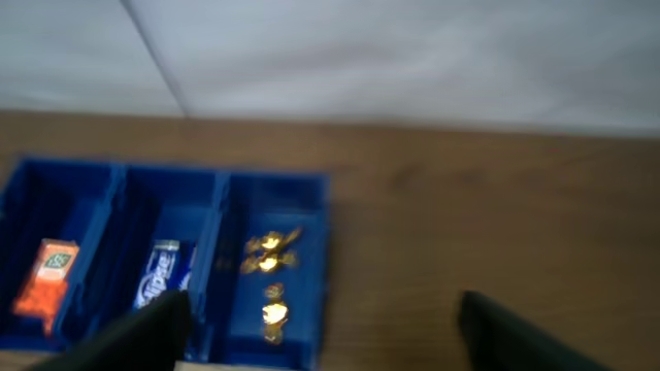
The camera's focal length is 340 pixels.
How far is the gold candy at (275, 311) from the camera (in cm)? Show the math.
Physical size ≈ 5.6 cm
Edge pixels: (275, 284), (275, 344)
Size in the image = 344 − 284 = 60 px
Distance from the camera = focal length × physical size / size in the image = 340 × 5.6 / 60 = 31.7 cm
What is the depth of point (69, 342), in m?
0.262
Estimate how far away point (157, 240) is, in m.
0.364
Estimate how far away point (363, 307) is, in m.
0.345
